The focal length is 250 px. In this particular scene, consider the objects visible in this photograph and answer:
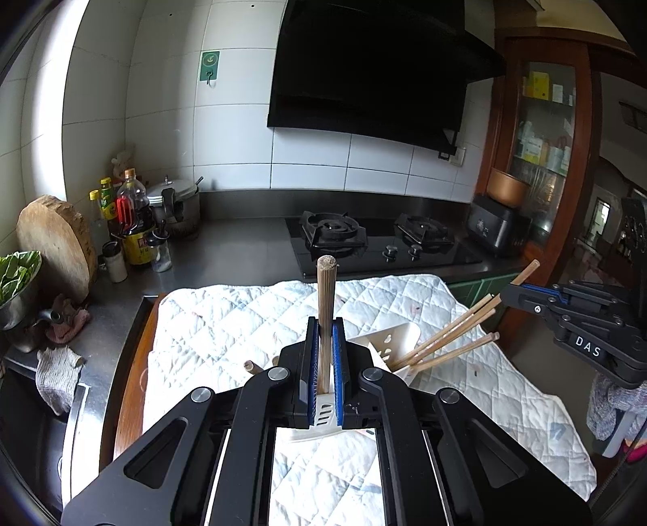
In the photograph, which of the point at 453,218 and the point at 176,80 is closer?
the point at 176,80

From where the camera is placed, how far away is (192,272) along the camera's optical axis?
24.85 inches

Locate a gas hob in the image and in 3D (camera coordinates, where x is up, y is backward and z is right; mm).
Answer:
(375, 242), at (71, -933, 188)

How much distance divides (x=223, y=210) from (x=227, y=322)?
2.088 feet

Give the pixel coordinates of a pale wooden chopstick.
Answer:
(325, 307)

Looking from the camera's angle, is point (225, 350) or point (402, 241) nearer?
point (225, 350)

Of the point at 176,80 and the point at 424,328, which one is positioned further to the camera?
the point at 176,80

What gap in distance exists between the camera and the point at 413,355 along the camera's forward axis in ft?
0.990

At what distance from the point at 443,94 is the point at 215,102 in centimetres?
98.1

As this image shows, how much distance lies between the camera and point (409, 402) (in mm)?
65

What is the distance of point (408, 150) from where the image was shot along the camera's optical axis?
1065 mm

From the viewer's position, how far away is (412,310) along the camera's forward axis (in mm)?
562

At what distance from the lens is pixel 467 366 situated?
416 millimetres

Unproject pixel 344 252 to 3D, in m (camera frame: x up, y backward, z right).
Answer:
(0.030, -0.838, 0.062)

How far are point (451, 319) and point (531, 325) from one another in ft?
3.111

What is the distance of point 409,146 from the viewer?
105.6cm

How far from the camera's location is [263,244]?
2.696ft

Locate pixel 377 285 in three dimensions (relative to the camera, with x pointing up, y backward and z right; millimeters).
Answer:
(-61, -639, 132)

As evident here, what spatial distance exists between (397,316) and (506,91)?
1.425m
